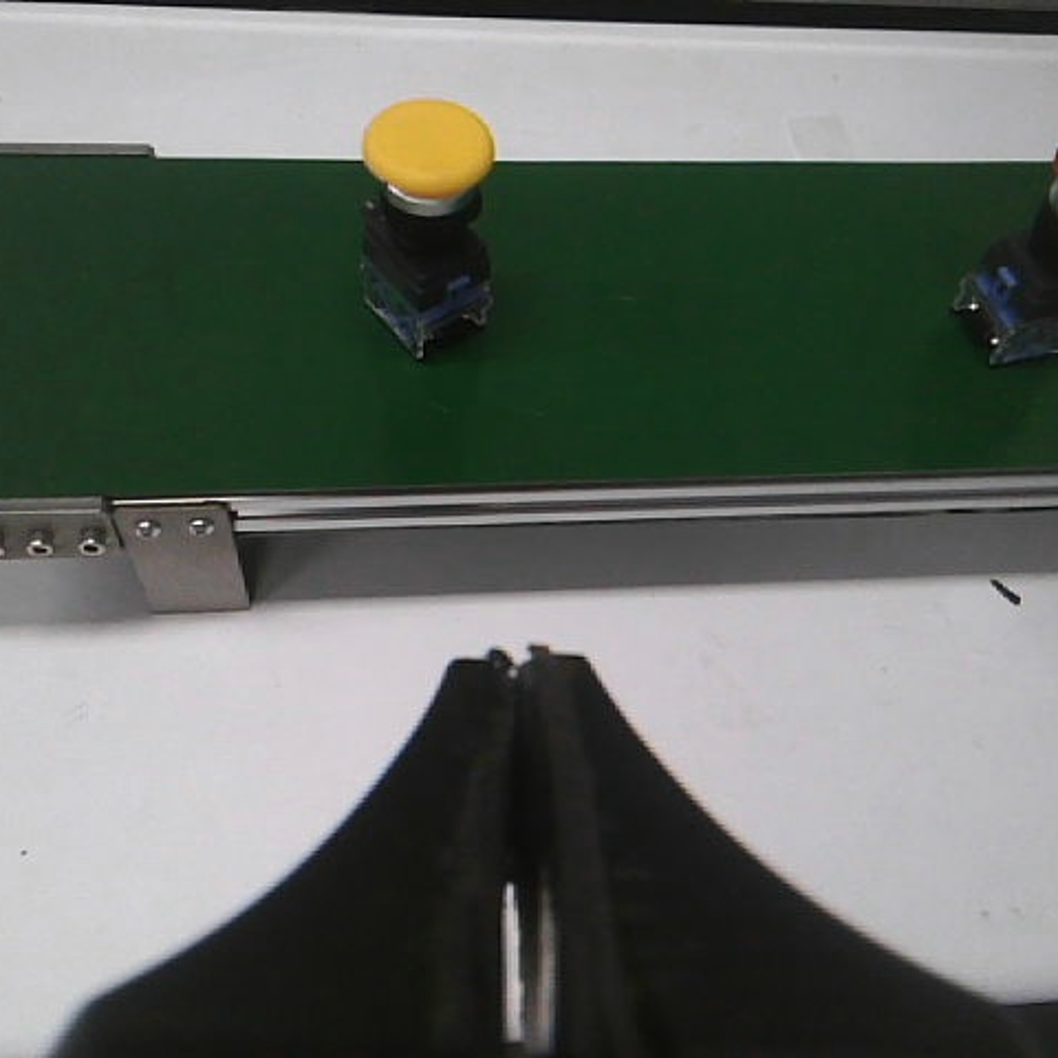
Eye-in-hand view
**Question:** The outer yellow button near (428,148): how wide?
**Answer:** 0.04m.

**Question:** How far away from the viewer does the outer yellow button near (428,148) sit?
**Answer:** 0.31m.

